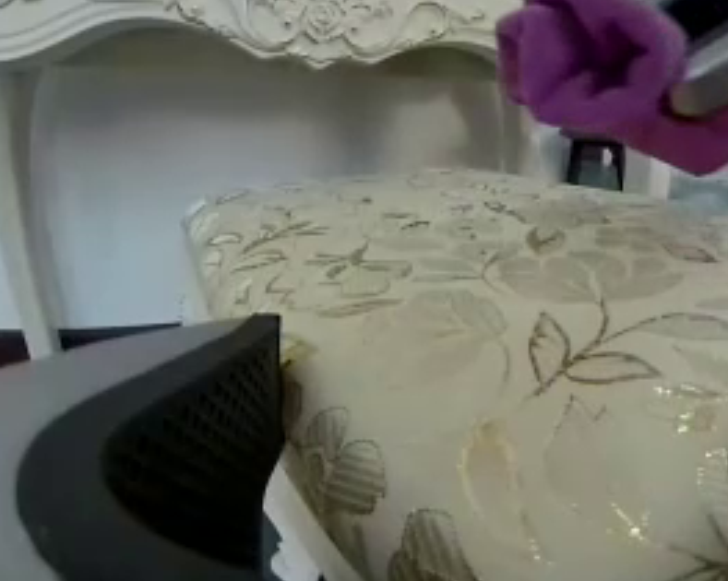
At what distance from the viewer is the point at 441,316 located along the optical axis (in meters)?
0.118

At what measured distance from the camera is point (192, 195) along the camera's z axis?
757mm

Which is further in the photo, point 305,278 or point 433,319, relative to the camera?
point 305,278

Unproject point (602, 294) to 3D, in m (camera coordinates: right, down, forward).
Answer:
(0.066, 0.005, 0.111)

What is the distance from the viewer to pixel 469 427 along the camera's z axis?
0.083 metres

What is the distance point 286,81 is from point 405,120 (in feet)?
0.780

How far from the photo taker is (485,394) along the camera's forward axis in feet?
0.292

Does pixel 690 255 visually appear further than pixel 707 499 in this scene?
Yes

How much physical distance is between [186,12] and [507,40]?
304 mm

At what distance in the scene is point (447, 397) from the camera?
92 millimetres

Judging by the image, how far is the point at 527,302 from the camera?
4.56 inches

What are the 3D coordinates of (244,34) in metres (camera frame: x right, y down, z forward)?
(-0.117, -0.202, 0.334)

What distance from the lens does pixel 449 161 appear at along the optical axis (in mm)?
855

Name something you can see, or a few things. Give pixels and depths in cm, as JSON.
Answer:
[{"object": "cushion", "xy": [510, 308], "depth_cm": 11.5}, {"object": "cloth", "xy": [604, 65], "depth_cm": 9.9}]

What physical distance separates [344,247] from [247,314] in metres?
0.046

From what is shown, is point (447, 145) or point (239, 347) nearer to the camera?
point (239, 347)

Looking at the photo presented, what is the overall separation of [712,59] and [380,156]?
731mm

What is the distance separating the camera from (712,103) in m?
0.120
